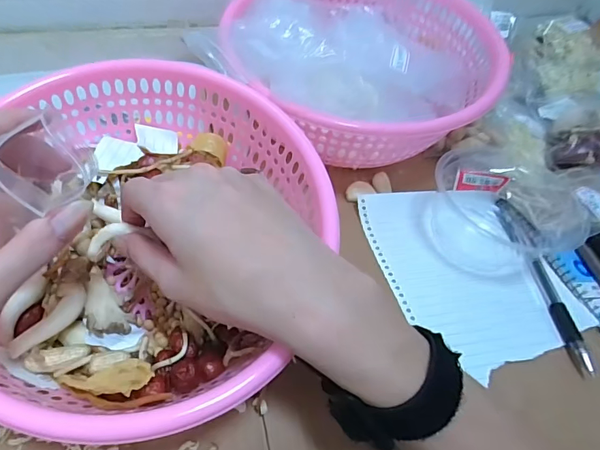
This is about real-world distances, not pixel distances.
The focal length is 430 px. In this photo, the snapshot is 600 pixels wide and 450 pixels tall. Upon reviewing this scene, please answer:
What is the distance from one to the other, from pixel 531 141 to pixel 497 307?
7.78 inches

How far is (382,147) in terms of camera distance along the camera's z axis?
36.6cm

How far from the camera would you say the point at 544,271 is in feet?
1.282

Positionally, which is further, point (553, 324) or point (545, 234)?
point (545, 234)

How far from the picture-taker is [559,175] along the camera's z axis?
0.455 meters

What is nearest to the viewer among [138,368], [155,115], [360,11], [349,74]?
[138,368]

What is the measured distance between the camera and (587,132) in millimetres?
465

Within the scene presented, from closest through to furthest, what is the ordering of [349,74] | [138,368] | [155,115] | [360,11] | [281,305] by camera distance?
[281,305] < [138,368] < [155,115] < [349,74] < [360,11]

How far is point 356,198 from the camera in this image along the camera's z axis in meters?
0.394

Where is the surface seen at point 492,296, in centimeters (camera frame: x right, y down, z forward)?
(14.6, 5.5, 37.1)

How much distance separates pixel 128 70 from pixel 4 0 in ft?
0.781

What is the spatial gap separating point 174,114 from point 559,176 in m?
0.365

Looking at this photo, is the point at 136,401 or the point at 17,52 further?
the point at 17,52

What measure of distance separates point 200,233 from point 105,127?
0.607 feet

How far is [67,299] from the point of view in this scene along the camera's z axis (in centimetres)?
25.8

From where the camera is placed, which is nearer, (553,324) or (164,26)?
(553,324)

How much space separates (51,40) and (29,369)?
1.187 ft

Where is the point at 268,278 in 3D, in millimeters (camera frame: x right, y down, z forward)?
(-17, 25, 205)

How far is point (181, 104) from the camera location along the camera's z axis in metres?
0.331

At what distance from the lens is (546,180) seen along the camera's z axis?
17.44 inches

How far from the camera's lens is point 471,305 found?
36.1 cm

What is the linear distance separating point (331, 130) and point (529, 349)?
215 millimetres

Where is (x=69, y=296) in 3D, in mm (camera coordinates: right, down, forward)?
(-151, 47, 260)
